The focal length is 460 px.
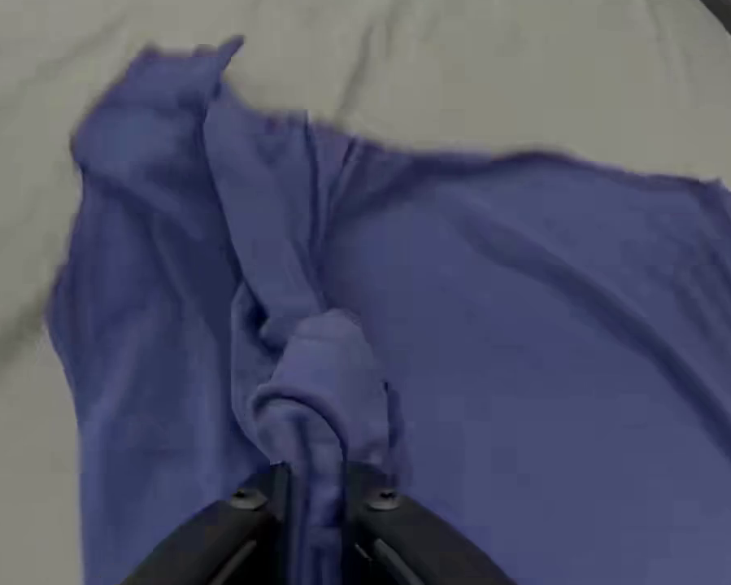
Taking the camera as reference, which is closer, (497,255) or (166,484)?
(166,484)

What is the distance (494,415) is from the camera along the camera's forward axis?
191 mm

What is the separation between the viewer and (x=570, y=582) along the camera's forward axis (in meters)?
0.19

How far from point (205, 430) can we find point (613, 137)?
0.39 metres

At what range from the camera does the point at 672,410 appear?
0.791 feet

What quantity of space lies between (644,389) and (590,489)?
66mm

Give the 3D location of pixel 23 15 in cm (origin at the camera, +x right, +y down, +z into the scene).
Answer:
(-27.9, -23.1, 26.5)

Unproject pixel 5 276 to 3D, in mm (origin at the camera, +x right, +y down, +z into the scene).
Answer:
(-180, -6, 185)

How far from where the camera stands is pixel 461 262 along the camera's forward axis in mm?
221

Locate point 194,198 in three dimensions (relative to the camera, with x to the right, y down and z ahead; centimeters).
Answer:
(-8.7, -4.8, 22.2)

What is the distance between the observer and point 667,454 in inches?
9.05

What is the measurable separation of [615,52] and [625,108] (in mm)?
117

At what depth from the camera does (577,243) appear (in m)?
0.27

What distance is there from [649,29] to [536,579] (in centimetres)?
68.9

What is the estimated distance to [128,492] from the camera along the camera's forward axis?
149 millimetres

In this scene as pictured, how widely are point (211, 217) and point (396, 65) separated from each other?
19.6cm

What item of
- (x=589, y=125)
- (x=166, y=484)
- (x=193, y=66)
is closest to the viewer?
(x=166, y=484)

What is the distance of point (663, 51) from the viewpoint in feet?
1.63

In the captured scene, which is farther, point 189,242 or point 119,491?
point 189,242

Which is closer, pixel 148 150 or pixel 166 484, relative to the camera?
pixel 166 484

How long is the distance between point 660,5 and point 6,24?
93.7 cm

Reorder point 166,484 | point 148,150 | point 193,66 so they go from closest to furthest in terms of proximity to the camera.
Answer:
point 166,484
point 148,150
point 193,66

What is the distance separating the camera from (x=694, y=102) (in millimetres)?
451
